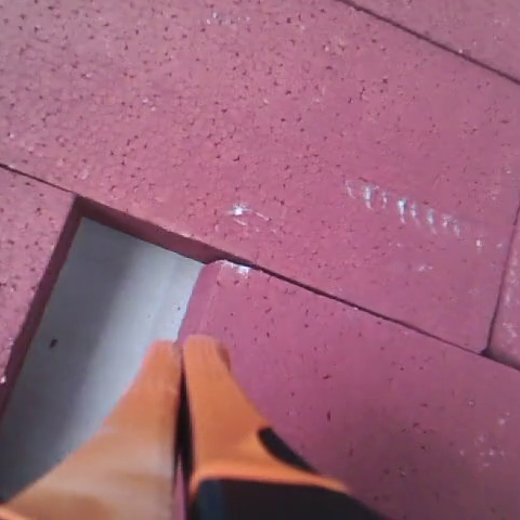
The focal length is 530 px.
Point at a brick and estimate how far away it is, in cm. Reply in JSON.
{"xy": [424, 423], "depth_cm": 20.7}
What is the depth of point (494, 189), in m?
0.23
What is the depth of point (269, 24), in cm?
22.0
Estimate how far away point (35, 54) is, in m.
0.20
